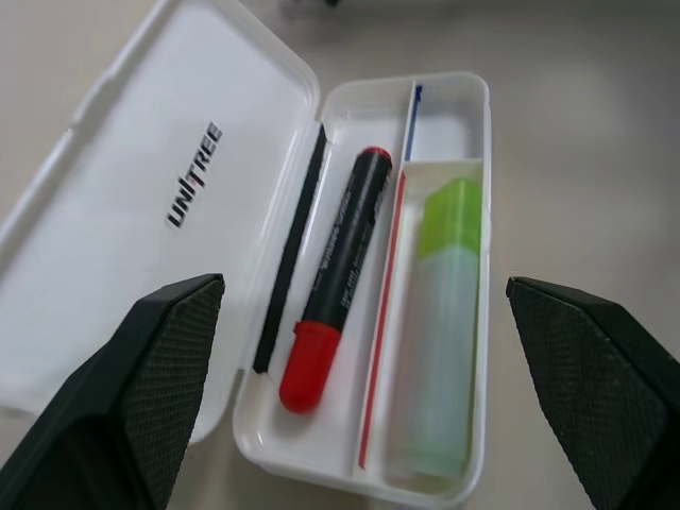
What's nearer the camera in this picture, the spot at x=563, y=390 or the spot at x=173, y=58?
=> The spot at x=563, y=390, by the look of it.
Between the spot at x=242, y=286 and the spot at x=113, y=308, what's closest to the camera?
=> The spot at x=113, y=308 is closest.
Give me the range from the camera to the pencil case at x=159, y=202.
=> About 5.4 inches.
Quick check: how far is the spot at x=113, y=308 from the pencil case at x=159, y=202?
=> Best guess: 1.5 inches.
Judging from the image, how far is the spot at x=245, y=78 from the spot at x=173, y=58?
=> Roughly 1.3 inches.
